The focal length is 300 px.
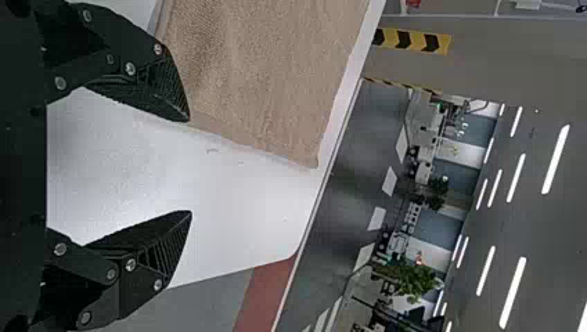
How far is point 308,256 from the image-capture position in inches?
134.43

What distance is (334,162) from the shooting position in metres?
3.21

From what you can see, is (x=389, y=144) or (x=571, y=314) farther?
(x=389, y=144)

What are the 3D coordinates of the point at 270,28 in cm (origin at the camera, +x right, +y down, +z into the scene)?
(-3.0, -15.1, 33.0)

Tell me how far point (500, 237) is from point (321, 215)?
595.6 centimetres

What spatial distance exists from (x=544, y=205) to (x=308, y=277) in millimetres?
4375

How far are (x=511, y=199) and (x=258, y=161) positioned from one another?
8.75 m

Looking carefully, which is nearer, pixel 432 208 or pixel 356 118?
pixel 356 118

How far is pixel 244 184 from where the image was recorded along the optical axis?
35.6cm

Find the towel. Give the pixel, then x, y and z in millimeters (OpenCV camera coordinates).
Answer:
[263, 68], at (-39, -109, 338)

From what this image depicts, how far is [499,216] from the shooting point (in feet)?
26.15

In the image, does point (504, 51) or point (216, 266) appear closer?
point (216, 266)

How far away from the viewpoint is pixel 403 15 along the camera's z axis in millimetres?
2055

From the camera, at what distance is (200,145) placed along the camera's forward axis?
0.28m

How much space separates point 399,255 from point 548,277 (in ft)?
16.67

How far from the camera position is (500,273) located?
615.8 centimetres

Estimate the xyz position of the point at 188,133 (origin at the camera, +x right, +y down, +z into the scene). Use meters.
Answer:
(-0.096, -0.028, 0.264)

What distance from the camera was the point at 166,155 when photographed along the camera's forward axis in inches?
9.76
